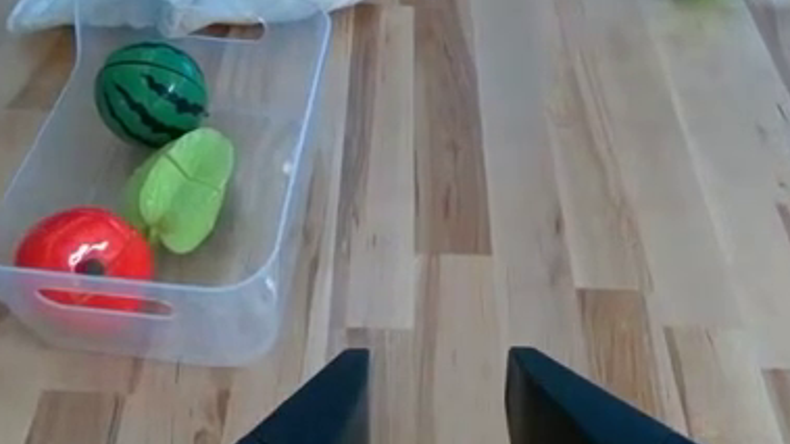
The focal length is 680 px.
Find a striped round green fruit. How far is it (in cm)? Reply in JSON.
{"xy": [151, 92], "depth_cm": 36.1}
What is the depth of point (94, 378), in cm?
32.1
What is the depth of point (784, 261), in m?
0.385
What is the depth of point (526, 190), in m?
0.406
